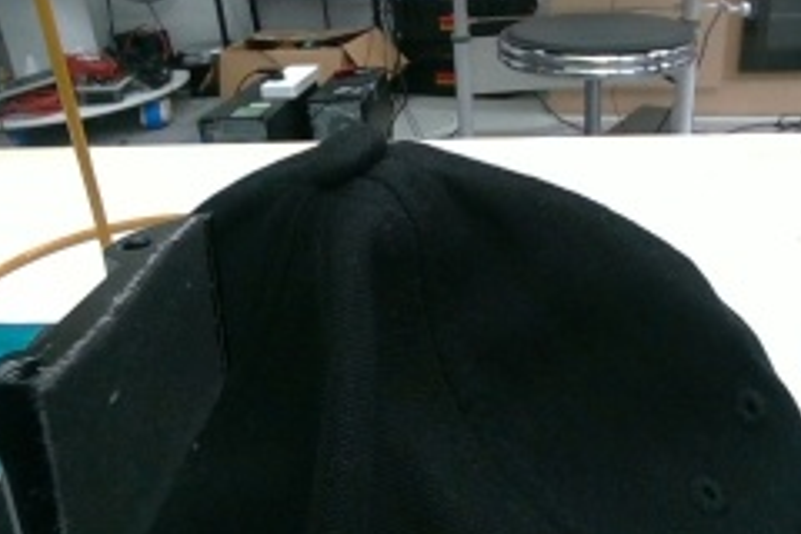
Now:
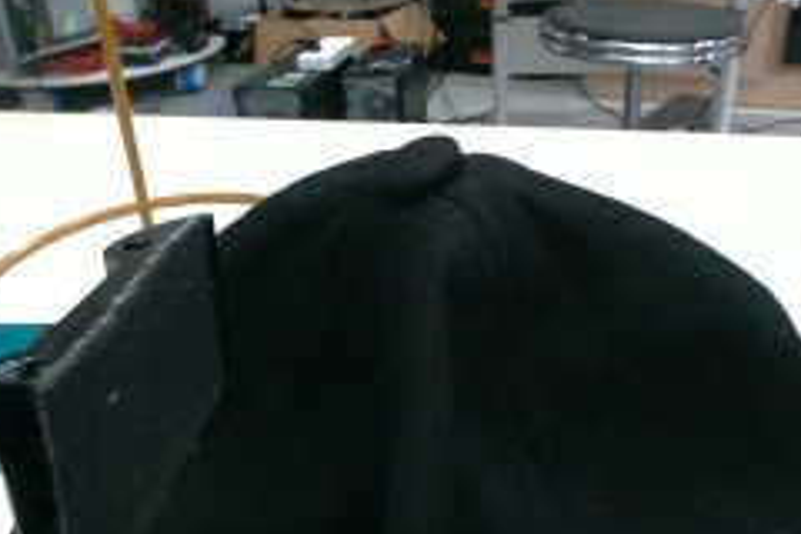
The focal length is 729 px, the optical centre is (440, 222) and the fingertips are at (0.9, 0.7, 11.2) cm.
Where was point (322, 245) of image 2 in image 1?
[262, 233]
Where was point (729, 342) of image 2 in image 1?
[651, 302]
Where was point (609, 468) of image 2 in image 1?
[542, 424]
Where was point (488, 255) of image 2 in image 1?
[409, 228]
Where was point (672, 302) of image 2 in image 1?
[596, 267]
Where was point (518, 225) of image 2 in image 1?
[438, 200]
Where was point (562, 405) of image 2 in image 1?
[495, 367]
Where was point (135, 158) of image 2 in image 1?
[93, 188]
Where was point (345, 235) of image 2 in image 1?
[281, 222]
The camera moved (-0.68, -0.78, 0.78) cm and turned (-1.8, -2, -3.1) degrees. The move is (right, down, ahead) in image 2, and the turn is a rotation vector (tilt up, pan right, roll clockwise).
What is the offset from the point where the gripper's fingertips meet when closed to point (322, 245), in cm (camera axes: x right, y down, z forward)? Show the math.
Same point in image 1: (262, 233)
Lens distortion: small
With the camera's turn undone = (262, 233) rotated by (1.8, 2, 3.1) degrees = (289, 201)
Shift in y = 201 - 245 = -44 px
Pixels from centre = 201 - 222 = -21 px
Depth = (focal length * move down - pixels from centre * move ahead) / shift = (729 * (-0.78) - (-21) * 0.78) / (-44) = (-568.62 - (-16.38)) / (-44) = -552.24 / (-44) = 12.6 cm
Right of the camera = (x - centre x) * depth / focal length = (322 - 440) * 12.6 / 729 = -2.0 cm
Down from the camera = (y - centre y) * depth / focal length = (245 - 222) * 12.6 / 729 = 0.4 cm
From the fingertips = (right, down, depth) - fingertips = (-2.0, 0.4, 12.6) - (0.9, 0.7, 11.2) = (-2.9, -0.3, 1.4) cm
Between the fingers? maybe
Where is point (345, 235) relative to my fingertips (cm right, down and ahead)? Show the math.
Same point in image 1: (281, 222)
Lens distortion: small
With the camera's turn undone = (281, 222) rotated by (1.8, 2, 3.1) degrees = (308, 191)
Shift in y = 191 - 235 = -44 px
Pixels from centre = 191 - 222 = -31 px
Depth = (focal length * move down - pixels from centre * move ahead) / shift = (729 * (-0.78) - (-31) * 0.78) / (-44) = (-568.62 - (-24.18)) / (-44) = -544.44 / (-44) = 12.4 cm
Right of the camera = (x - centre x) * depth / focal length = (345 - 440) * 12.4 / 729 = -1.6 cm
Down from the camera = (y - centre y) * depth / focal length = (235 - 222) * 12.4 / 729 = 0.2 cm
From the fingertips = (right, down, depth) - fingertips = (-1.6, 0.2, 12.4) - (0.9, 0.7, 11.2) = (-2.5, -0.5, 1.2) cm
Between the fingers? maybe
